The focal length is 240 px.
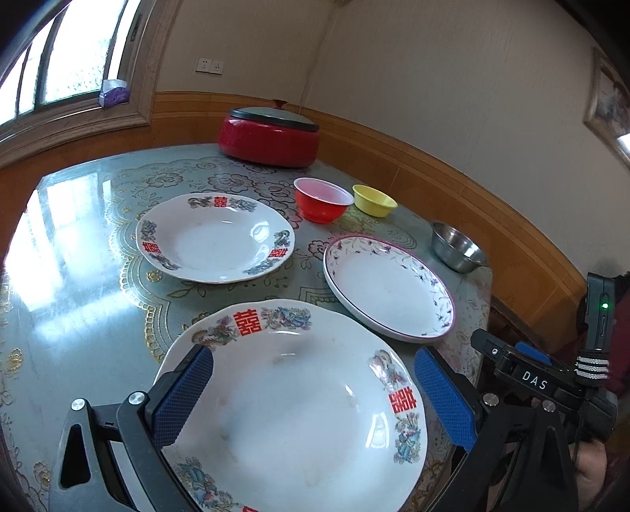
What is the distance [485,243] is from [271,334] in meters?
1.355

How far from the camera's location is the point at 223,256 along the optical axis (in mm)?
285

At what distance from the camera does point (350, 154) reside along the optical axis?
4.869 ft

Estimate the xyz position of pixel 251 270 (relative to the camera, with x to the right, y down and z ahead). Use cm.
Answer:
(-6.4, -0.5, 24.5)

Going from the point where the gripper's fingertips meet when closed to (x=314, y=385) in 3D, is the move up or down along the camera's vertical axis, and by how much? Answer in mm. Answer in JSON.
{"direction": "down", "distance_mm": 60}

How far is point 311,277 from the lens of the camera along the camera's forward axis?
1.050ft

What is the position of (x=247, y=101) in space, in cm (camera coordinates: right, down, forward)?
(-42.8, -111.7, 122.8)

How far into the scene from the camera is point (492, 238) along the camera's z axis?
1.057 metres

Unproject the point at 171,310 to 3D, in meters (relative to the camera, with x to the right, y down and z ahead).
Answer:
(-0.145, 0.036, 0.214)

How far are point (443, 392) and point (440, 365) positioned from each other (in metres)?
0.013

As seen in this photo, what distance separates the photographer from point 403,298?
0.332 m

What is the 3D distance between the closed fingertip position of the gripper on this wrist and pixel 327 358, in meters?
0.088

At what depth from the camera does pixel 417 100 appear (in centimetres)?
105.2

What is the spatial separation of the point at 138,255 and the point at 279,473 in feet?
0.945

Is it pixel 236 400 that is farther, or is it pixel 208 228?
pixel 208 228

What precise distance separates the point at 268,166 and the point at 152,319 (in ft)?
1.870

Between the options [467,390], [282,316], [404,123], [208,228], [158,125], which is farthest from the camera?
[404,123]

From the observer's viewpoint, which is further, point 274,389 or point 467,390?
point 274,389

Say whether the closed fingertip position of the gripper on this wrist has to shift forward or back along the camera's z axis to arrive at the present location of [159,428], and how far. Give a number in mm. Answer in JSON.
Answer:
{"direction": "back", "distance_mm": 73}

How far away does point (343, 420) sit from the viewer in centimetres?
17.3

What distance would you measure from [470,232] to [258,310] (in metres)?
1.349

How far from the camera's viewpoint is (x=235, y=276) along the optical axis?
0.757 feet

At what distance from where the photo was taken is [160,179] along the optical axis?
42.2 cm

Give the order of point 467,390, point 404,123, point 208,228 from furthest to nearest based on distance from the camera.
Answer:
point 404,123
point 208,228
point 467,390

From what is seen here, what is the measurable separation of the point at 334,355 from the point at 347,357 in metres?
0.013

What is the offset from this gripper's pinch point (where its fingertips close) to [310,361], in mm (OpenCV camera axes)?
(-3, 42, 74)
